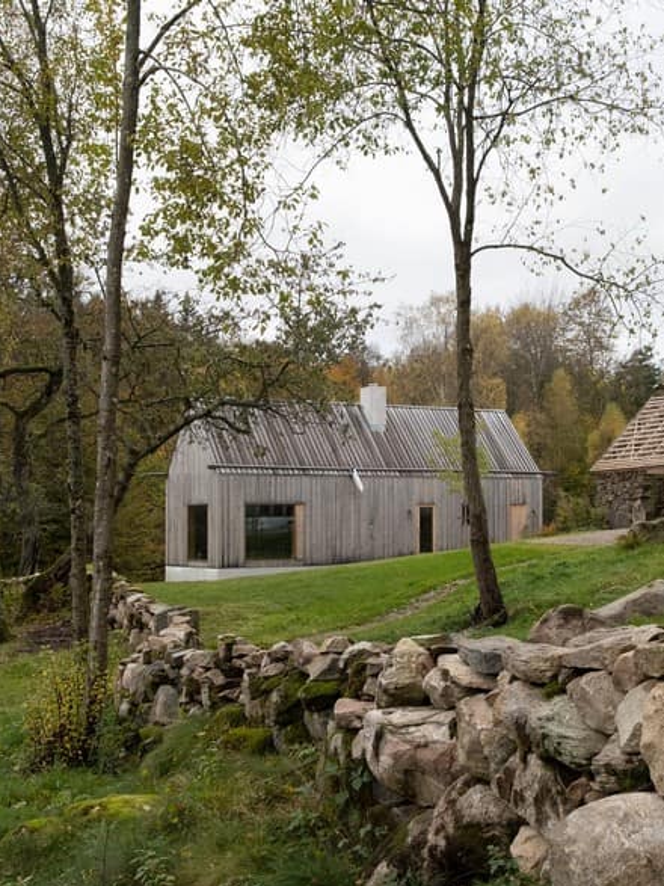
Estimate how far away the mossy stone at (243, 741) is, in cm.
711.7
